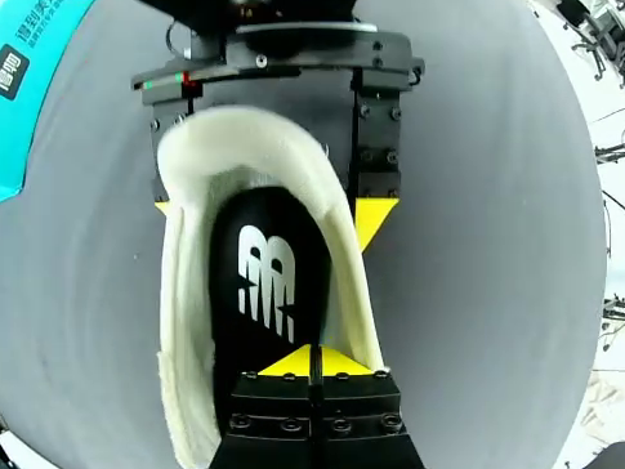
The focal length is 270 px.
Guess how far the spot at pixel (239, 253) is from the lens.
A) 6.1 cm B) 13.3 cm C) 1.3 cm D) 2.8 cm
B

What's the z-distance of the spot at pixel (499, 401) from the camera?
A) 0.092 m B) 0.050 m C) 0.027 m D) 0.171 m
D

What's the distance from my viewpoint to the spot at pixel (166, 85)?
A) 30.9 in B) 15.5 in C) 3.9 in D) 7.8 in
C

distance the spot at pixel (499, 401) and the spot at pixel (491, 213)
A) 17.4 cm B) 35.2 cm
A

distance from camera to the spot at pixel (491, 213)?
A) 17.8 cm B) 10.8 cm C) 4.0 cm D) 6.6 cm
A

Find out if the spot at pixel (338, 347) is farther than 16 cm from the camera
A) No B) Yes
A

